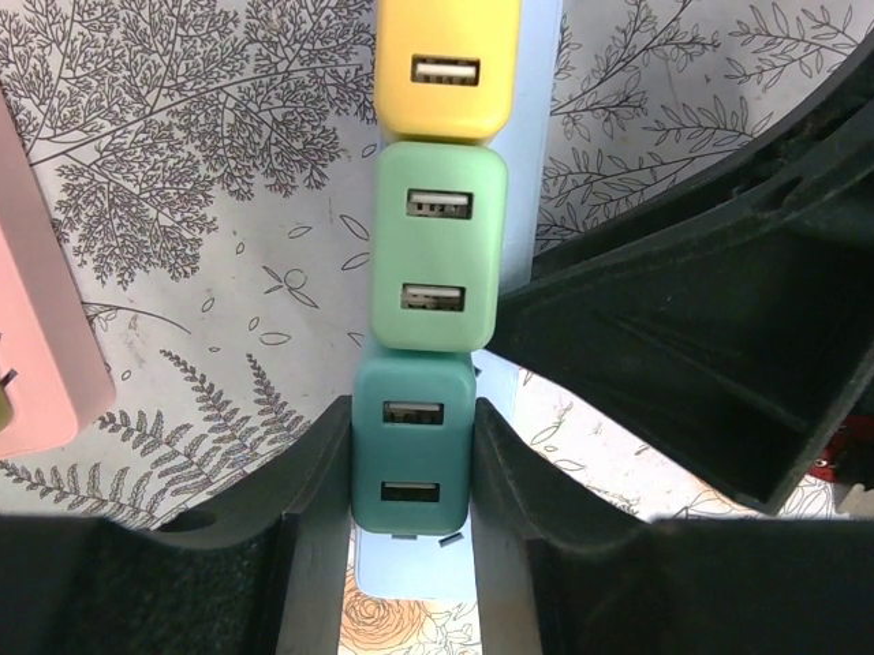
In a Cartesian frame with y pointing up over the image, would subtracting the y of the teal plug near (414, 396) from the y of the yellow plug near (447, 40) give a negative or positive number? positive
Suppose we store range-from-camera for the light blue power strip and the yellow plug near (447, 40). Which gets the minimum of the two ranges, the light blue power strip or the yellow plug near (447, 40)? the yellow plug
